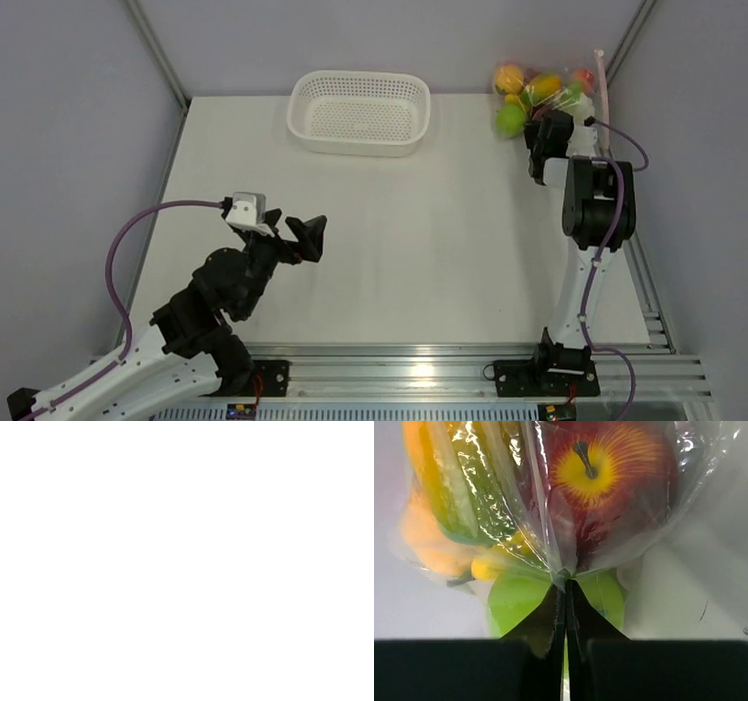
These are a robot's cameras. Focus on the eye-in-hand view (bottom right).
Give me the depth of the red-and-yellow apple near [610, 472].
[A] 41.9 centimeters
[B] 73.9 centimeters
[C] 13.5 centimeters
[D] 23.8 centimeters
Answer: [C] 13.5 centimeters
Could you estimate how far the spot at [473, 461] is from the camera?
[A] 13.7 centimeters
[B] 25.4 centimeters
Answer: [A] 13.7 centimeters
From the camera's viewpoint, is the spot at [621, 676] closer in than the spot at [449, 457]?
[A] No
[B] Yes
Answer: [B] Yes
